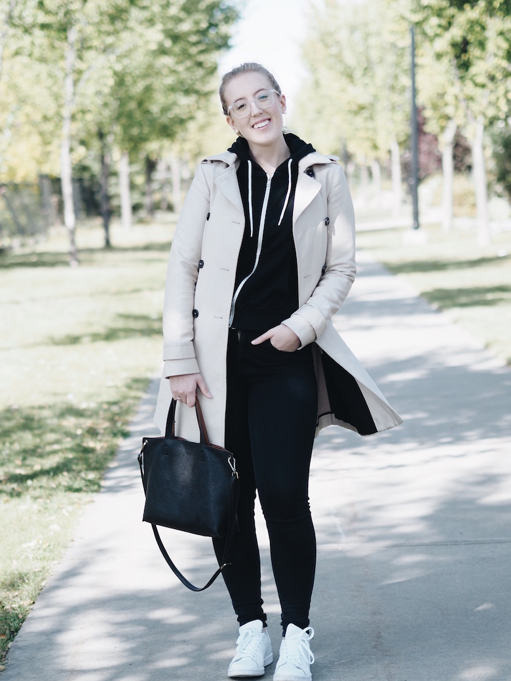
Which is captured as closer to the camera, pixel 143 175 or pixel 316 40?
pixel 316 40

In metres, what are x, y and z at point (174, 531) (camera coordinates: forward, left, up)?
(5.15, 0.41, -0.97)

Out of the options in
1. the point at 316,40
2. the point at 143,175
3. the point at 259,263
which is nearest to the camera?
the point at 259,263

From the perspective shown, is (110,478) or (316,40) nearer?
(110,478)

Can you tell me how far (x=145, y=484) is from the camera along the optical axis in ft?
11.0

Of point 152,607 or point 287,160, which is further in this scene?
point 152,607

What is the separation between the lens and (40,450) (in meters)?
6.97

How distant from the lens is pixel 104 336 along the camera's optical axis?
12.6m

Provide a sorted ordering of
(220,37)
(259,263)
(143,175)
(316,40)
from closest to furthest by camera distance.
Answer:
(259,263), (220,37), (316,40), (143,175)

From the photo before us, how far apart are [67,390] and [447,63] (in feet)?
56.2

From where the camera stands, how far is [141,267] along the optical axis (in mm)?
24037

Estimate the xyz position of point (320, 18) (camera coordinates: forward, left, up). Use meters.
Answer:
(47.44, -3.02, 15.11)

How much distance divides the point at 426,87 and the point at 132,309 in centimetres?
1521

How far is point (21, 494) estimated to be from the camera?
586cm

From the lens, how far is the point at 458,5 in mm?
17240

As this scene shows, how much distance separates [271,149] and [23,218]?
115ft

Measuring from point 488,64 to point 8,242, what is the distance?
18.4m

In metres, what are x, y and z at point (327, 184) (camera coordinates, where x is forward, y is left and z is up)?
(3.33, -0.24, 0.51)

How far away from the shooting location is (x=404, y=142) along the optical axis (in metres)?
44.2

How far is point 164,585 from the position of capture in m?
4.35

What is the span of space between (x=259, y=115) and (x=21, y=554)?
8.42 feet

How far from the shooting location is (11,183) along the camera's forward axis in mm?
34468

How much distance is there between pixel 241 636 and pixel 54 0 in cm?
1776
